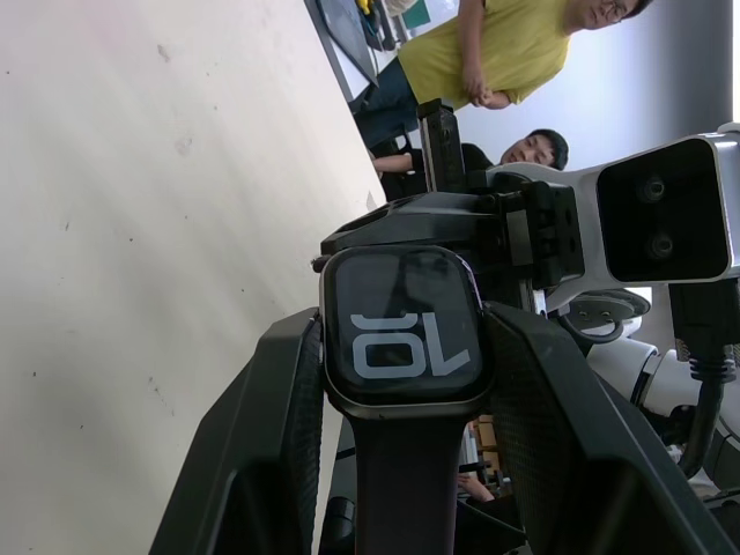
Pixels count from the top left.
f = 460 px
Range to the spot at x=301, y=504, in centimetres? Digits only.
6.9
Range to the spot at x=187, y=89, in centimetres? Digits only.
25.7
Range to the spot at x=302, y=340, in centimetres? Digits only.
8.4
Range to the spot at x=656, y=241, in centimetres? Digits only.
14.7
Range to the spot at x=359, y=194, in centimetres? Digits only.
54.3
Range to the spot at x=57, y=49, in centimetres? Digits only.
17.7
